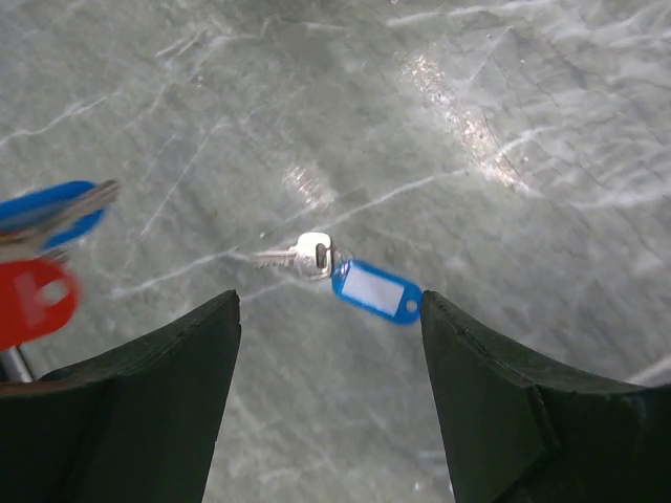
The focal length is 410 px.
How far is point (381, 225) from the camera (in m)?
0.206
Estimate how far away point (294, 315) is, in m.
0.229
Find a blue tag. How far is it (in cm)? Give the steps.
Pixel: (388, 296)
Endpoints: (369, 311), (385, 272)
Size in the image = √((385 − 369)² + (311 − 272)²) = 42 px
Physical size ≈ 2.2 cm
Distance from the camera = focal length × physical size / size in the image = 410 × 2.2 / 42 = 21.5 cm
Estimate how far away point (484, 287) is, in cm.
18.9
